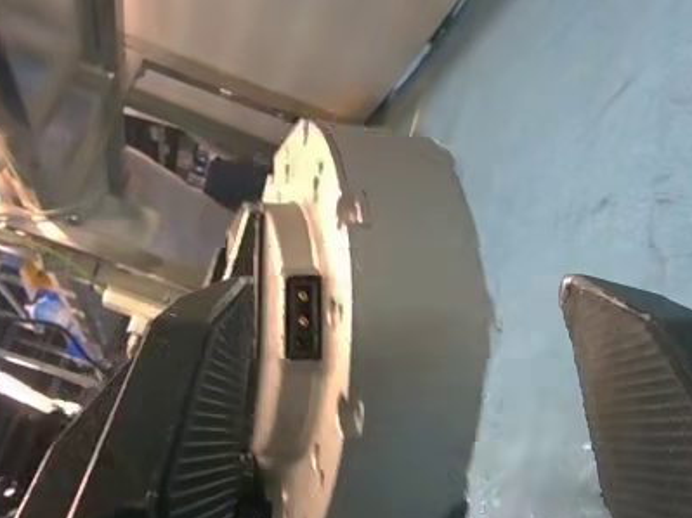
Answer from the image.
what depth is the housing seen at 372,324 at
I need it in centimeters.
~9.3 cm
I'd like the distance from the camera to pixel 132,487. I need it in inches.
~2.5 in
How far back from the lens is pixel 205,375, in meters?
~0.075 m
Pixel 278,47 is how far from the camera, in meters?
~0.911 m
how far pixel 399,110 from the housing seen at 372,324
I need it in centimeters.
~81.2 cm
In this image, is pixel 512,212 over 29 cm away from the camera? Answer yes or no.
yes
